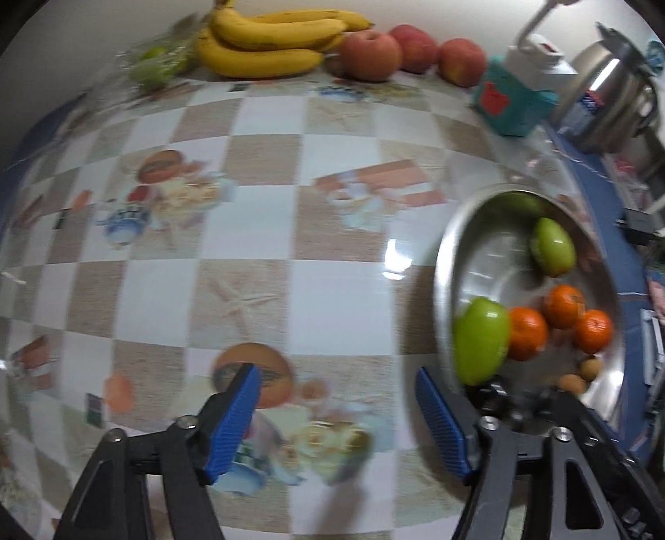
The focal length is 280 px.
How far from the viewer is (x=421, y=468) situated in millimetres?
134

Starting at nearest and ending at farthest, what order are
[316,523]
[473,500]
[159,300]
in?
[473,500] → [316,523] → [159,300]

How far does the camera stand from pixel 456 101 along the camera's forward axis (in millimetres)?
276

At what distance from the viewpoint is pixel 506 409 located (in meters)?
0.136

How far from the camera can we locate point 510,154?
24.8cm

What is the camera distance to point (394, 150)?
0.730 feet

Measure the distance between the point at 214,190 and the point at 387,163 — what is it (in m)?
0.141

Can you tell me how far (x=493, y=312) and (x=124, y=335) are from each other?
244 mm

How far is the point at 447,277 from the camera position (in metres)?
0.148

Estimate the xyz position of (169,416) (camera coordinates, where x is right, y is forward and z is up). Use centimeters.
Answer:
(-10.5, 13.4, -9.0)

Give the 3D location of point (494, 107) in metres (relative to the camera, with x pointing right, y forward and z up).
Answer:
(0.192, 0.246, 0.202)

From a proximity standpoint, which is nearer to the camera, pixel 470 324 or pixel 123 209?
pixel 470 324

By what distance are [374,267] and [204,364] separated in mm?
126

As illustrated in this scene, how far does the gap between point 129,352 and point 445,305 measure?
207 mm

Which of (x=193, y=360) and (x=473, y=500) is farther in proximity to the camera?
(x=193, y=360)

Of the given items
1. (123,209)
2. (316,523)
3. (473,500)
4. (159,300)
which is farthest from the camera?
(123,209)

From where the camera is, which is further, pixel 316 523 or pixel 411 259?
pixel 411 259

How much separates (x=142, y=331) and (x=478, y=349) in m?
0.215

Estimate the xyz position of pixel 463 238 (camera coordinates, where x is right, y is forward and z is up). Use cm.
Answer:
(8.6, 16.6, 2.2)

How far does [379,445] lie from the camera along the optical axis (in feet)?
0.457

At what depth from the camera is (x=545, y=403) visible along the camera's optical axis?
13.8cm

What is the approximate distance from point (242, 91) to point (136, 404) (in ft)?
1.011

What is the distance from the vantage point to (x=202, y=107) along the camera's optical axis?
233 mm
